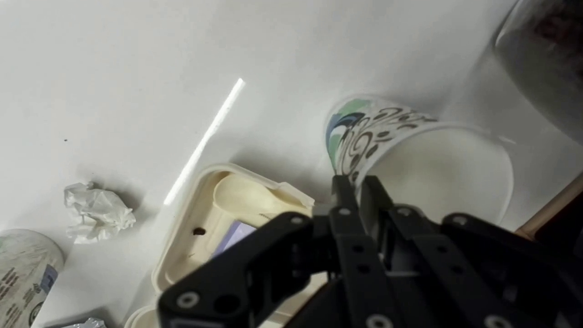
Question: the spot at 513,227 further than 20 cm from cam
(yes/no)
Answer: Yes

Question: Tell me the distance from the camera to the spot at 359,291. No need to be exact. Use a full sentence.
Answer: As far as I can tell, the spot at 359,291 is 8 cm from the camera.

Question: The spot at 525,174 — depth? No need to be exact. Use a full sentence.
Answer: The distance between the camera and the spot at 525,174 comes out to 31 cm.

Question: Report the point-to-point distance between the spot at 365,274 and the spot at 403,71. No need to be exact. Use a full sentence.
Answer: The distance of the spot at 365,274 from the spot at 403,71 is about 20 cm.

